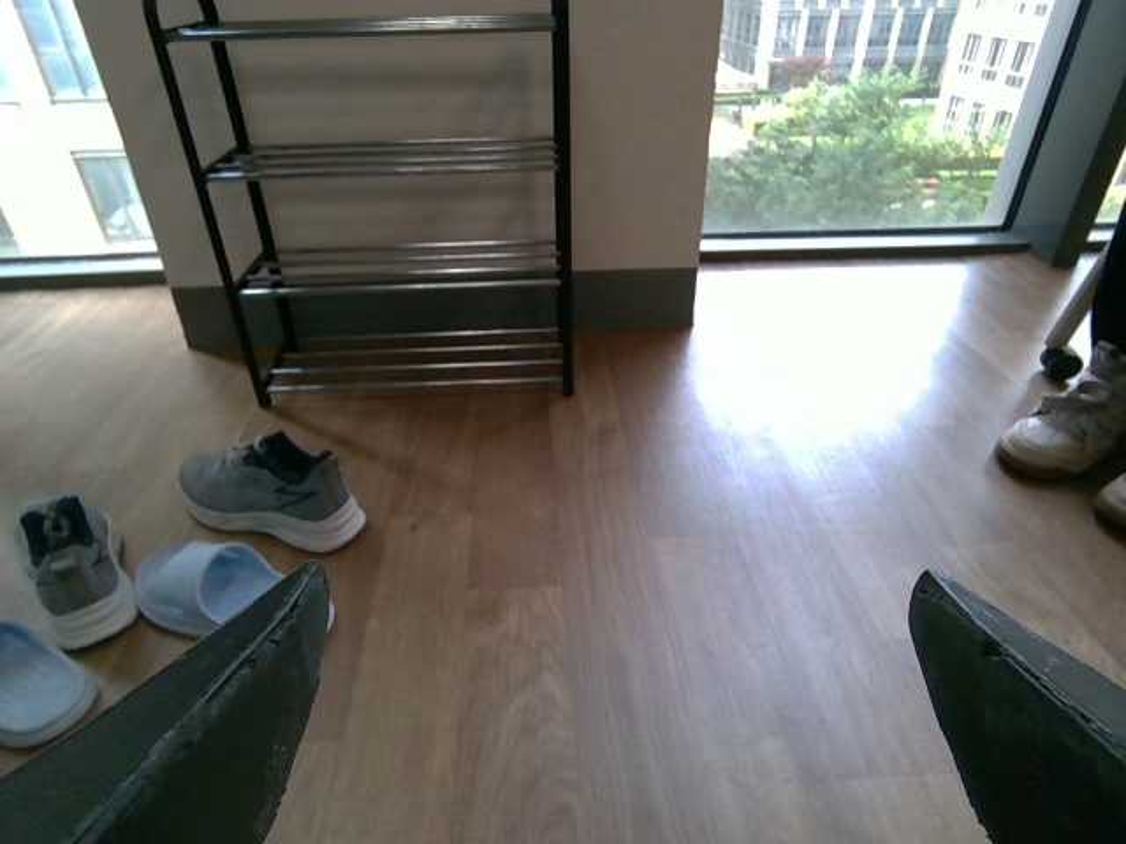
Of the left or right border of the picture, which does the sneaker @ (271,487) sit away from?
right
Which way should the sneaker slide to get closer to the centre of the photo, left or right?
right
